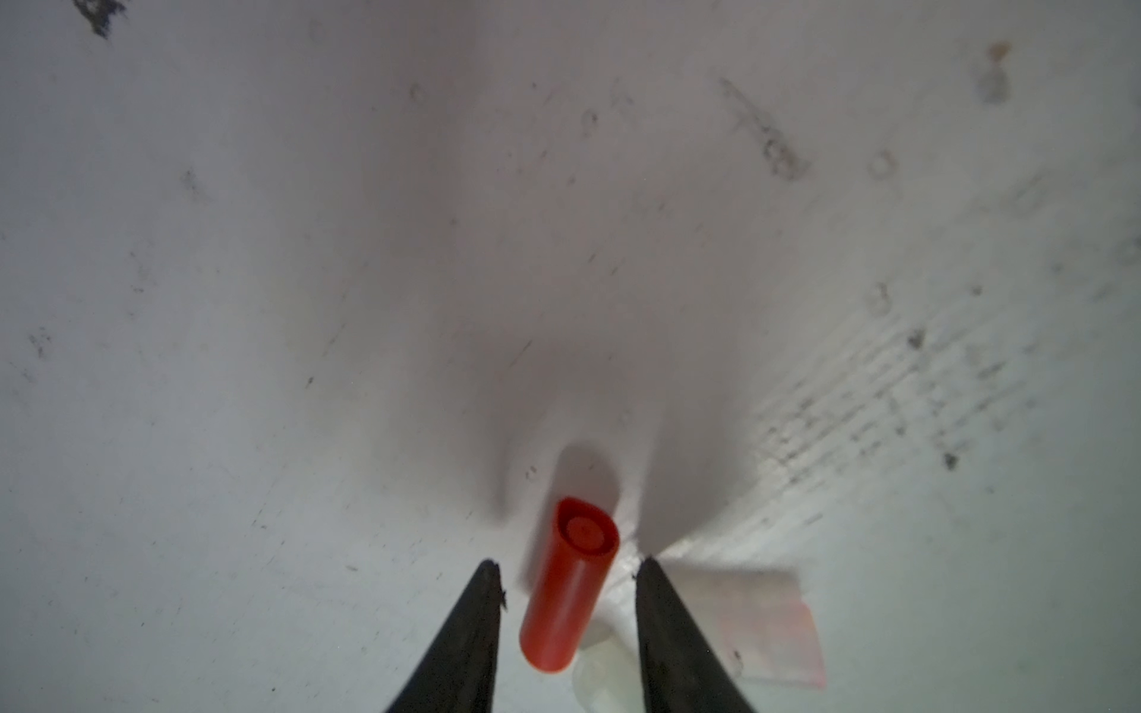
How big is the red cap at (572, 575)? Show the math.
Actual size ~ 4.1 cm
Endpoints: (545, 672), (593, 505)
Size in pixels = sqrt((593 - 545)**2 + (672 - 505)**2) = 174 px
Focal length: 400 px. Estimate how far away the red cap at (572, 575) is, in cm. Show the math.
Depth = focal length * actual size / size in pixels = 400 * 4.1 / 174 = 9.4 cm
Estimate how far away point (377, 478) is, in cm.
11.1
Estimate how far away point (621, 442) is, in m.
0.09
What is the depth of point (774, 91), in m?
0.07
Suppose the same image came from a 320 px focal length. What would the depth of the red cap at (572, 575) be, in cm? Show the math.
Depth = focal length * actual size / size in pixels = 320 * 4.1 / 174 = 7.5 cm
